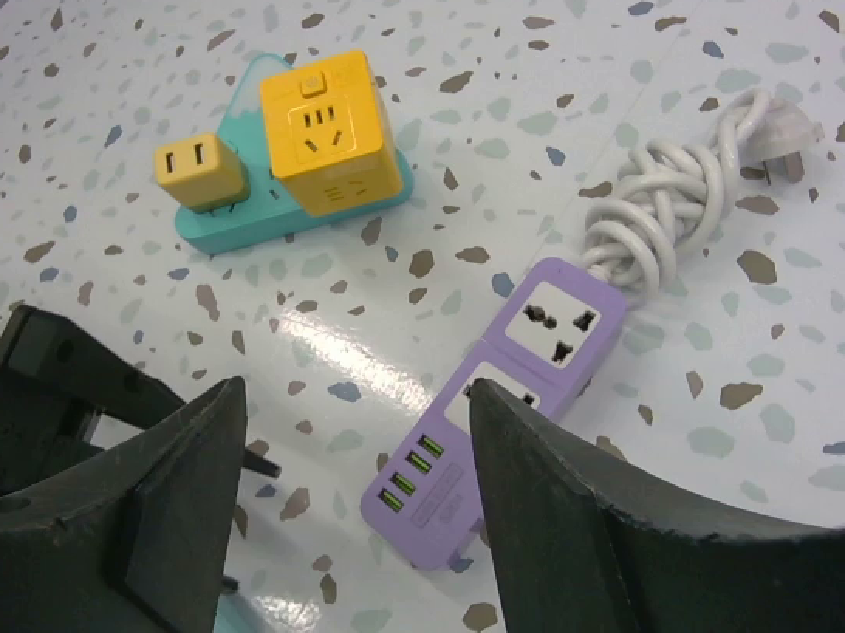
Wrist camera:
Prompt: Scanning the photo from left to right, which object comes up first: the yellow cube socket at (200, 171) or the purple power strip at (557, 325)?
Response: the yellow cube socket

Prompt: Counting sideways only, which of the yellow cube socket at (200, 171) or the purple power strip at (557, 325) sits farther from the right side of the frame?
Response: the yellow cube socket

